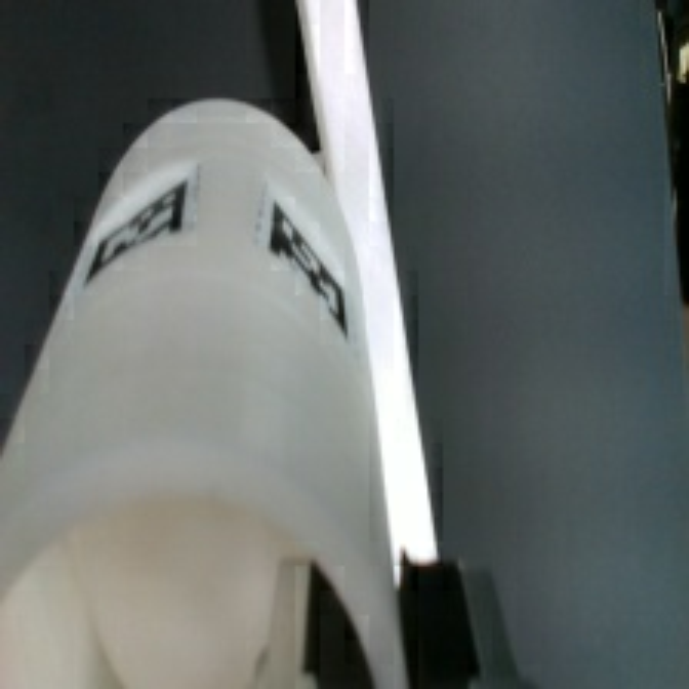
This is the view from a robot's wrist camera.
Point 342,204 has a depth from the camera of 205 millimeters.
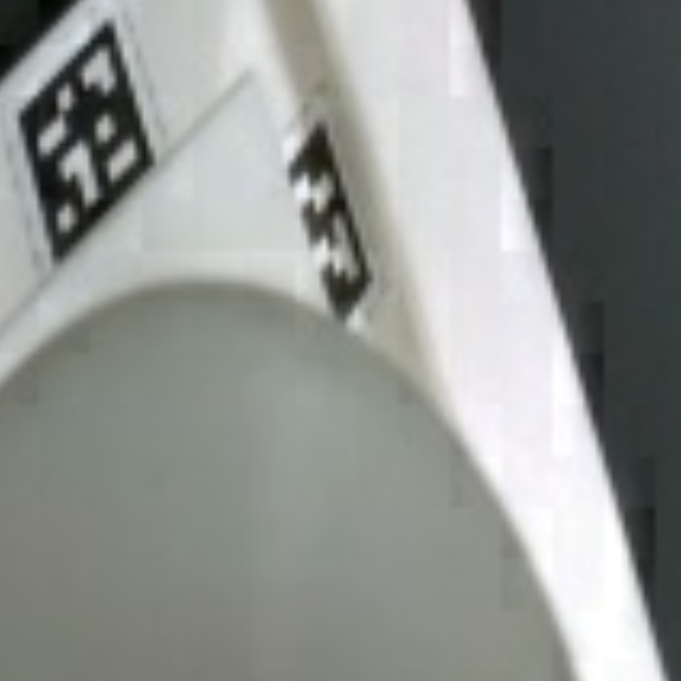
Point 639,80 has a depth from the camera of 210 millimeters.
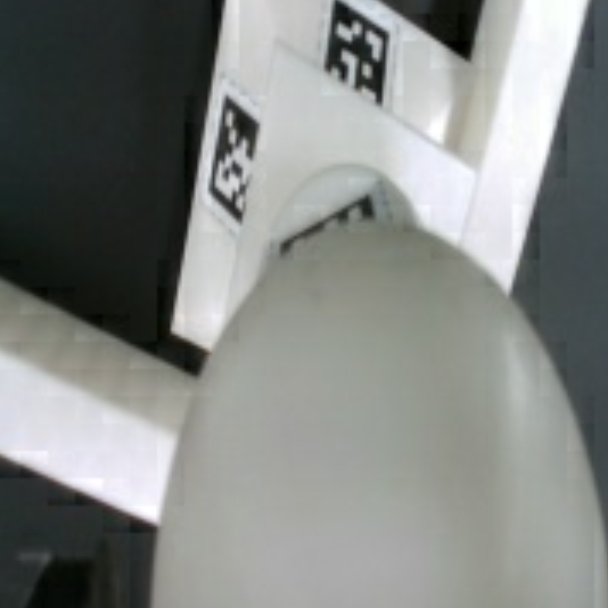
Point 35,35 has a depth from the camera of 182 millimeters.
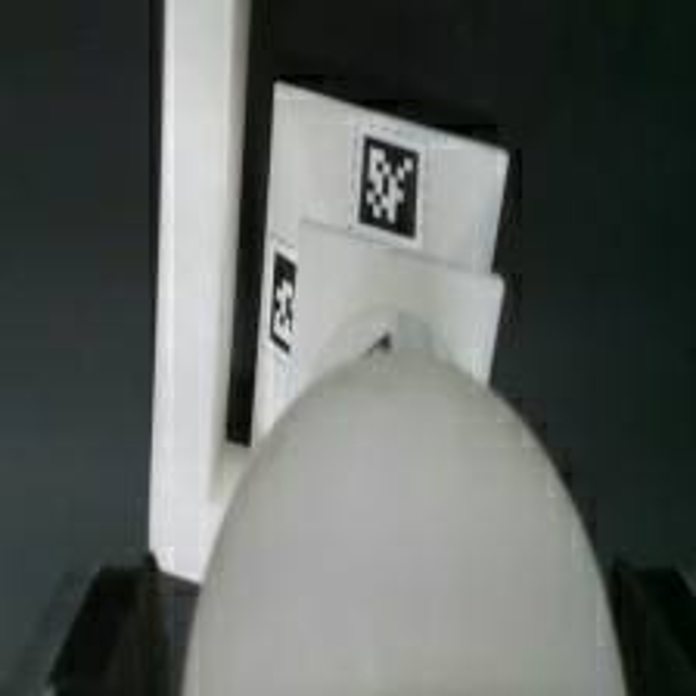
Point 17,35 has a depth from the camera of 173 millimeters.
